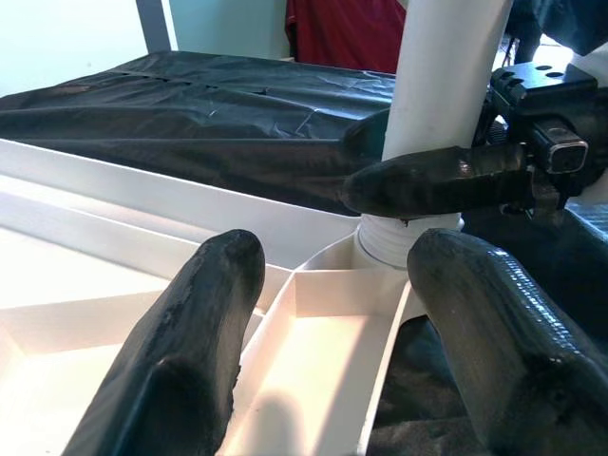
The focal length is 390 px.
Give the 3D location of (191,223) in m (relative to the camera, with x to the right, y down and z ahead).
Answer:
(-0.073, -0.004, 0.244)

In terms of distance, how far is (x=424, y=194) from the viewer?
144mm

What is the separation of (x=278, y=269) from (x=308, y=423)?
66 millimetres

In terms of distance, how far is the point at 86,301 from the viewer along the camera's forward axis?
17.2 cm

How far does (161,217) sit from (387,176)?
0.164m

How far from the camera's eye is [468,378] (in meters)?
0.071

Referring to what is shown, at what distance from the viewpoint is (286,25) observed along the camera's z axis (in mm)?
1135

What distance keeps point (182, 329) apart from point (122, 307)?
0.437 ft

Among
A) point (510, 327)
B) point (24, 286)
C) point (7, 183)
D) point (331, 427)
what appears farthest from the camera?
point (7, 183)

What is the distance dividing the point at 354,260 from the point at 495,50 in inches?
4.28

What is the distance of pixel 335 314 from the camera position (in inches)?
7.52

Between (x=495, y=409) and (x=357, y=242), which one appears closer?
(x=495, y=409)

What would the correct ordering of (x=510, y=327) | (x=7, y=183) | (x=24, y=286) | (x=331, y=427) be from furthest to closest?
(x=7, y=183) → (x=24, y=286) → (x=331, y=427) → (x=510, y=327)

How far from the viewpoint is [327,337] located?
18.0 cm

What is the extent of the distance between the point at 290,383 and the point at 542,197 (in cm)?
12.3

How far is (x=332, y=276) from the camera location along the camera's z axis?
181mm

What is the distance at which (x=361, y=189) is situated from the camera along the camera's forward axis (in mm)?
153

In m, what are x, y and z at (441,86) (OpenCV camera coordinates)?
(0.048, -0.051, 0.136)

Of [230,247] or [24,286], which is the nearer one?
[230,247]

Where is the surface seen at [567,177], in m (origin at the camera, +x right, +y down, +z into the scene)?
(0.093, -0.019, 0.137)

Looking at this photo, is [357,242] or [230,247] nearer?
[230,247]

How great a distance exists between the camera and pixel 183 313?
0.063 metres

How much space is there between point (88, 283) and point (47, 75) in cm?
50.4
